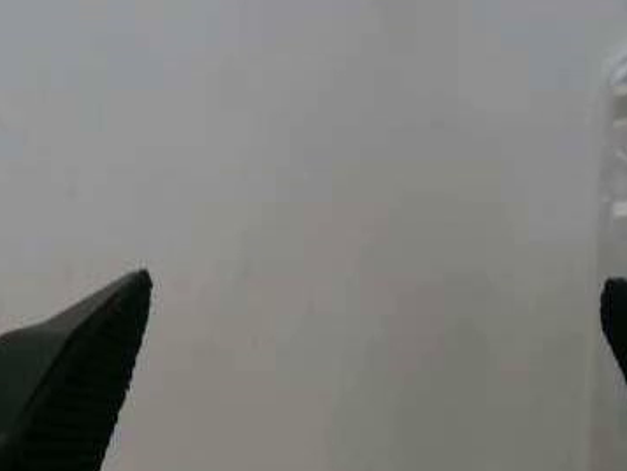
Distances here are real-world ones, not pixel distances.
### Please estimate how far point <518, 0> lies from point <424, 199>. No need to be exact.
Around 15 cm.

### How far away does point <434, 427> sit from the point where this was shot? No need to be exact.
Around 55 cm.

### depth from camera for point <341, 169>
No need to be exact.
Around 52 cm.

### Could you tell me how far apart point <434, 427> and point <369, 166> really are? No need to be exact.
Around 20 cm.

